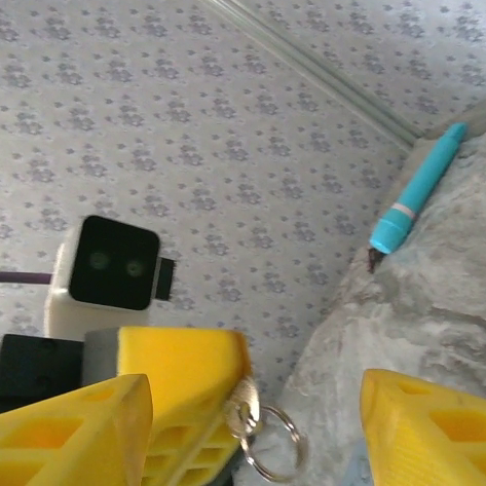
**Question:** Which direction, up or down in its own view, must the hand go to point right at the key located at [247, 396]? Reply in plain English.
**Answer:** Go down.

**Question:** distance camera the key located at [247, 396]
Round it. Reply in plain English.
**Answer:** 12 centimetres or so.

